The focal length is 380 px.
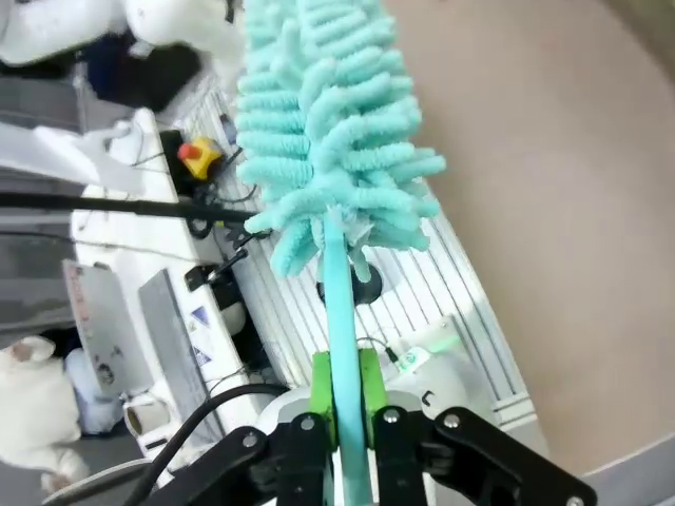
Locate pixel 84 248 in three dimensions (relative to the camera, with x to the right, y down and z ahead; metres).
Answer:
(-0.716, -0.048, 0.959)

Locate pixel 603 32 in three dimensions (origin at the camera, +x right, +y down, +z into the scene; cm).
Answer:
(36.6, -31.3, 35.0)

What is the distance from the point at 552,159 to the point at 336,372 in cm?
45.0

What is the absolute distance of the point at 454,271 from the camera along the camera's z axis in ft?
1.738

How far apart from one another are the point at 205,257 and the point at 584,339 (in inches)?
26.92

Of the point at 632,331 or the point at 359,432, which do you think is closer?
the point at 359,432

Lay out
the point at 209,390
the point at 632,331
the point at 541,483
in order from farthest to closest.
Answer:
the point at 209,390 > the point at 632,331 > the point at 541,483

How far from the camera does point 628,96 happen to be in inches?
13.66

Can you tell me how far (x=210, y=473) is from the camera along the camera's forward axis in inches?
3.35

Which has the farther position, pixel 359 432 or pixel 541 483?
pixel 359 432

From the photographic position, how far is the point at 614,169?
0.375m

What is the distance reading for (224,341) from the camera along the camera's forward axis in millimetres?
689

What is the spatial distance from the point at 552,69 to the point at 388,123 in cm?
44.7

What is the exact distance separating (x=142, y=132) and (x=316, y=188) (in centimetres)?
86.6

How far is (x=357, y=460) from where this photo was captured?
0.378 ft

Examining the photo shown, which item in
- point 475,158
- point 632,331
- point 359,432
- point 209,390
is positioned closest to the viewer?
point 359,432

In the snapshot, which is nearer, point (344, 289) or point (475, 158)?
point (344, 289)

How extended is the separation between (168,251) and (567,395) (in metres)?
0.777

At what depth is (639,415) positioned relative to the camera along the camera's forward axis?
1.161 feet

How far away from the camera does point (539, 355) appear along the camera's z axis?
0.453 meters

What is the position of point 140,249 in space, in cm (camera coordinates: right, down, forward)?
(-44.4, -3.6, 82.0)

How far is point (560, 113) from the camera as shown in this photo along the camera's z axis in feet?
1.356

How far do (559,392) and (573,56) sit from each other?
453mm
